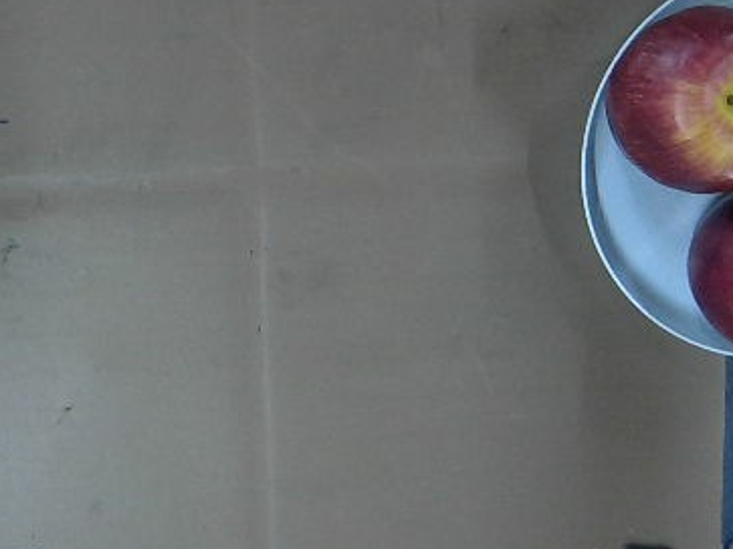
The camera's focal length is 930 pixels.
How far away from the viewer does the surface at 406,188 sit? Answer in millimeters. Its depth is about 448 millimeters.
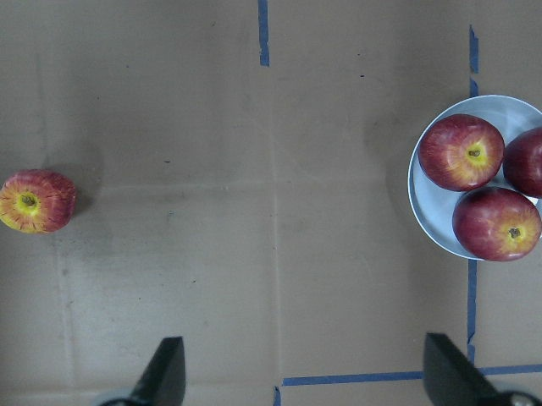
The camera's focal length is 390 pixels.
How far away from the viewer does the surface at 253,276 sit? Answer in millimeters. Its depth is about 455 millimeters.
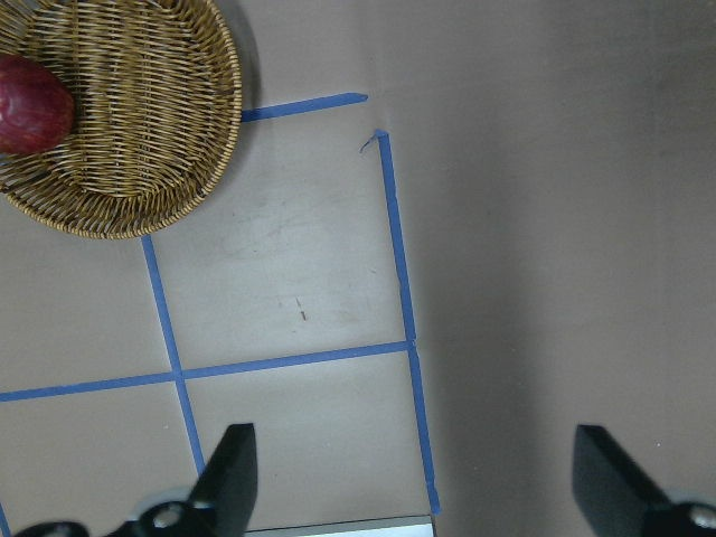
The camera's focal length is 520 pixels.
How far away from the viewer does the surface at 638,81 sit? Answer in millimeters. Its depth is about 448 millimeters.
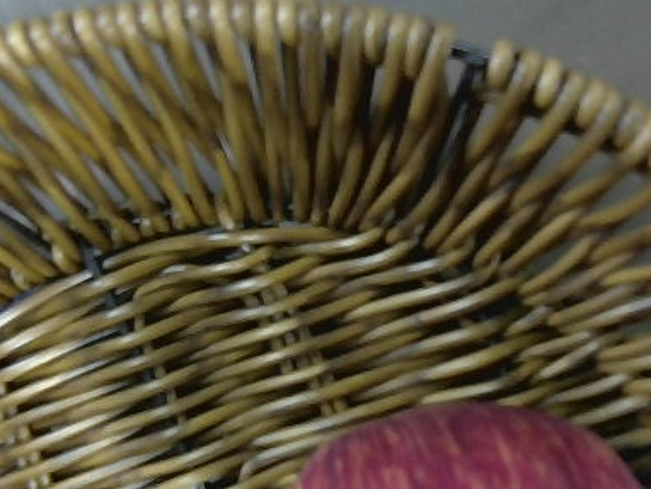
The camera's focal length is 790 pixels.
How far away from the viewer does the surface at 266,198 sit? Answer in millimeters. Its depth is about 149 millimeters.
